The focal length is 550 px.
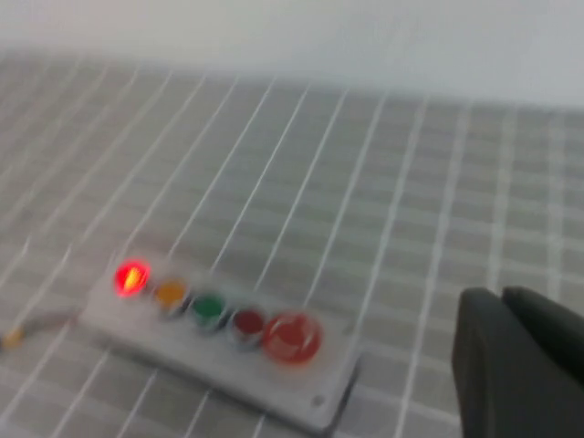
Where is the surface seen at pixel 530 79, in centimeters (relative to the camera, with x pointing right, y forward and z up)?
(25.8, 58.3, 15.3)

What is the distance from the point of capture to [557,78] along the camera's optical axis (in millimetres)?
572

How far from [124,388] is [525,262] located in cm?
34.4

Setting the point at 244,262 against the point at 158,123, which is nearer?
the point at 244,262

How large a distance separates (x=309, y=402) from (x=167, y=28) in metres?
0.523

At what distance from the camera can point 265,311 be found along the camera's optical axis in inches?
15.53

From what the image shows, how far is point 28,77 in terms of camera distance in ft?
2.513

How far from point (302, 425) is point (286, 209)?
0.757 feet

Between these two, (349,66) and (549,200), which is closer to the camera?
(549,200)

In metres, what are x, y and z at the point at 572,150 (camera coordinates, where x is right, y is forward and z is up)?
(0.287, 0.556, 0.075)

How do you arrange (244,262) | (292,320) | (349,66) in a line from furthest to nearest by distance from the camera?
(349,66)
(244,262)
(292,320)

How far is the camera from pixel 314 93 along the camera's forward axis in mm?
668

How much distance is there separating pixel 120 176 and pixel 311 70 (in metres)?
0.258

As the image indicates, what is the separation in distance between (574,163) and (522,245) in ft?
0.398

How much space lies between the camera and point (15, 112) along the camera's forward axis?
2.315ft

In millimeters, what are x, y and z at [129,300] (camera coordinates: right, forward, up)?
(-115, 411, -56)

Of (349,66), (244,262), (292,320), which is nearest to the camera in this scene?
(292,320)

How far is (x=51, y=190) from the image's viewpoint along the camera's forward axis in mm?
592

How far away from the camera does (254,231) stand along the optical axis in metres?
0.526

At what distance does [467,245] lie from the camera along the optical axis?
1.614 feet

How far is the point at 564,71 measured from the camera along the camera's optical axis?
56.4cm

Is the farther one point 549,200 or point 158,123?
point 158,123

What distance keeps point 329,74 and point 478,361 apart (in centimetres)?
61.5
